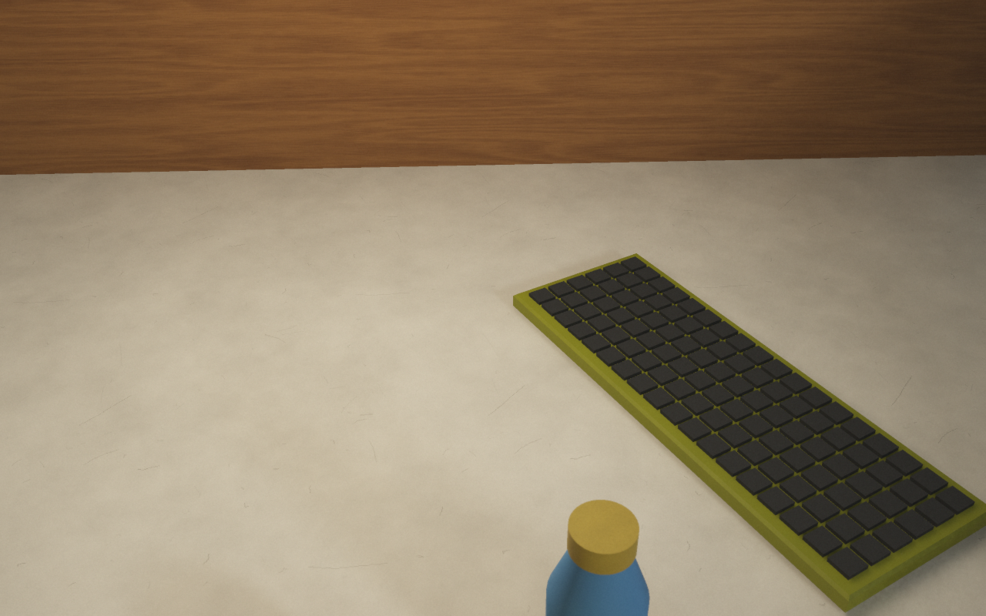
Question: Find the real distance, not the image one, between the keyboard at (756, 430) and the spot at (803, 351). (in inches)
Answer: 5.0 in

Question: Estimate the camera's range to the keyboard at (756, 430). (in inches)
Answer: 24.4 in

Question: ok so the spot at (642, 170) and the spot at (62, 584), which one is further away from the camera in this shot
Answer: the spot at (642, 170)

Question: Tell which is farther away: the spot at (408, 212) or the spot at (729, 356).
Answer: the spot at (408, 212)

Question: For the spot at (803, 351) and the spot at (168, 170), whose distance to the camera is larger?
Answer: the spot at (168, 170)

Question: Tell me the distance from the camera to the spot at (791, 497). (in inches)
Answer: 22.5 in

